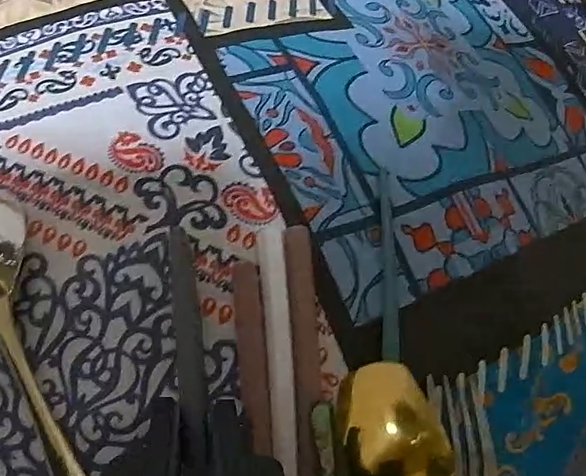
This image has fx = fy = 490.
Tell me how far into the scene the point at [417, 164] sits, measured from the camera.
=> roughly 17.6 centimetres
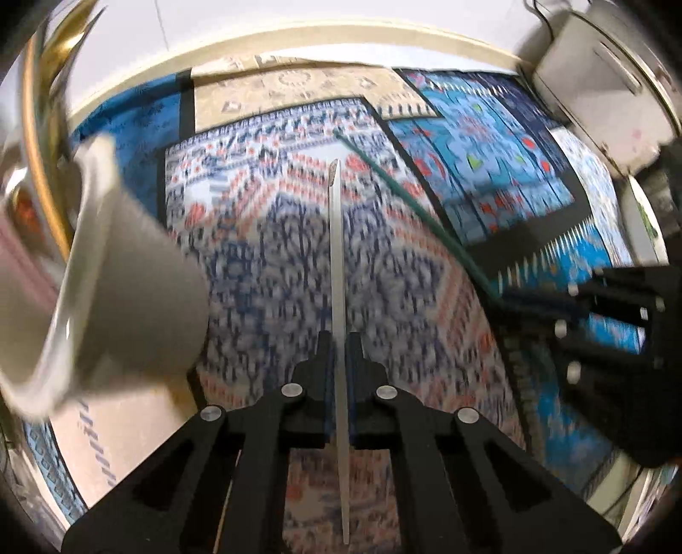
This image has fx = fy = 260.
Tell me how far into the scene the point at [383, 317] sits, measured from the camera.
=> roughly 13.6 centimetres
